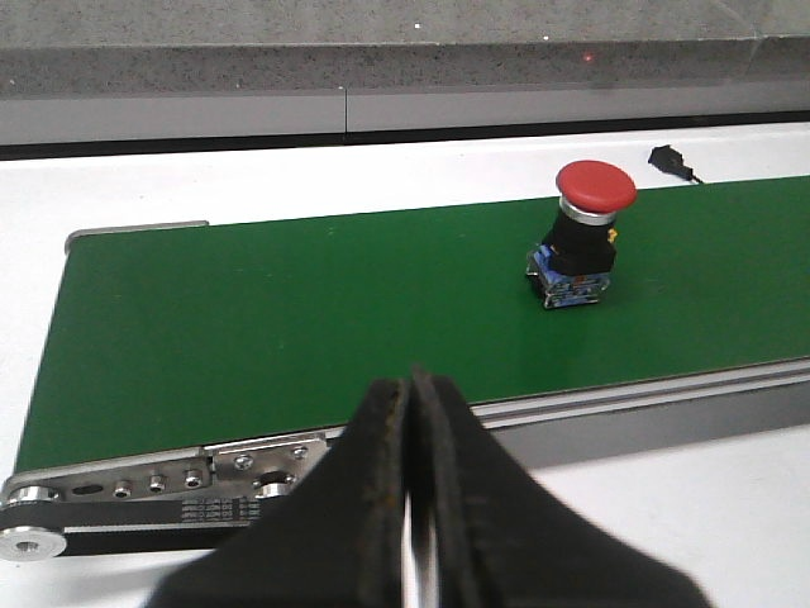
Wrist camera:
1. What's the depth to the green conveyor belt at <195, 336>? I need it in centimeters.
around 31.5 cm
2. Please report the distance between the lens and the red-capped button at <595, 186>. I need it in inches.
around 11.5 in
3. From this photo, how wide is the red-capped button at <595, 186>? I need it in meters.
around 0.036 m
